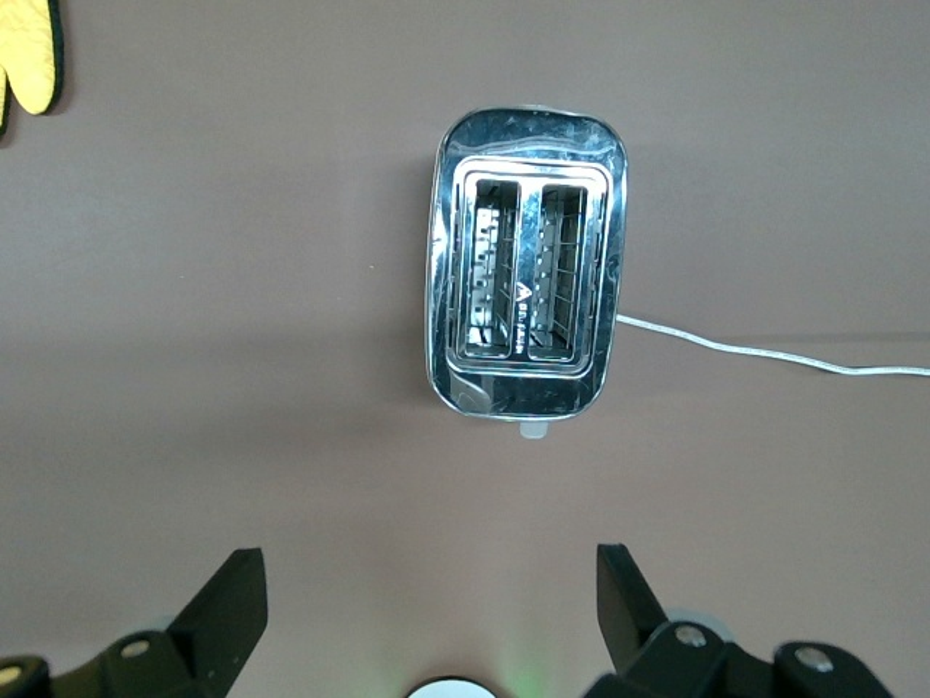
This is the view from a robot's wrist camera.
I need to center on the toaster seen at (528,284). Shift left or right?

Right

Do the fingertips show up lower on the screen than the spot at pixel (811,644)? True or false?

False

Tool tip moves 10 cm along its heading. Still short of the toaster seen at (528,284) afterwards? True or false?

True

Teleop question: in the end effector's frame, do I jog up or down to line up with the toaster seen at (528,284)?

Up

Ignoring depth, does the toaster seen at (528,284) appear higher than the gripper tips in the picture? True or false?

True

